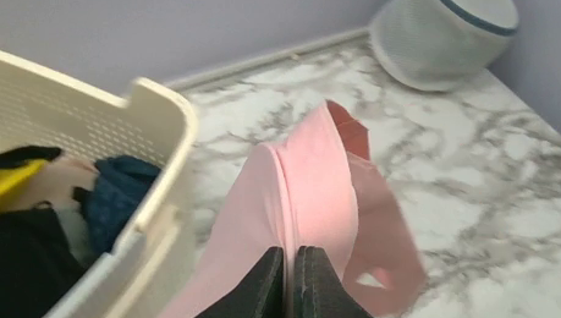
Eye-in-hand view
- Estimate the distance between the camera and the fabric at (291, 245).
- 14.1 cm.
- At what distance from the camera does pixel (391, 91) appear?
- 74.9 cm or so.
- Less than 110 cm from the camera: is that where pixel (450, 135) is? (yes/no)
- Yes.
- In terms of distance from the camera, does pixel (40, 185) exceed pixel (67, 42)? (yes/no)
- No.
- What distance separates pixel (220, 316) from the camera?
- Pixel (220, 316) sits about 9.2 cm away.
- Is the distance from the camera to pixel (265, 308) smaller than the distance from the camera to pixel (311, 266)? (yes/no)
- Yes.
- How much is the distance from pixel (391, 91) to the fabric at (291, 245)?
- ~63.9 cm
